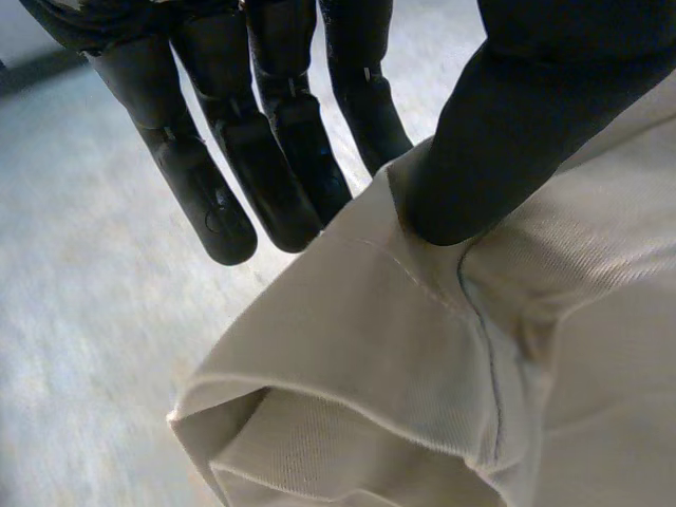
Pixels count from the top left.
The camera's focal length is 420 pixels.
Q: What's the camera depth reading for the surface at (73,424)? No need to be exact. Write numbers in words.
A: Seven hundred four millimetres.
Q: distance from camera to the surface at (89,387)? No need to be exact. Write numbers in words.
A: Seven hundred thirty-six millimetres.
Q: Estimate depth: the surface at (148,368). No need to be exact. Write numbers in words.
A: Seven hundred forty-three millimetres.
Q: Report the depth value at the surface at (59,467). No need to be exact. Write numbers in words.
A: Six hundred sixty-nine millimetres.
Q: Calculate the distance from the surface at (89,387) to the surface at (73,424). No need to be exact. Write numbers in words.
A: Sixty-three millimetres.
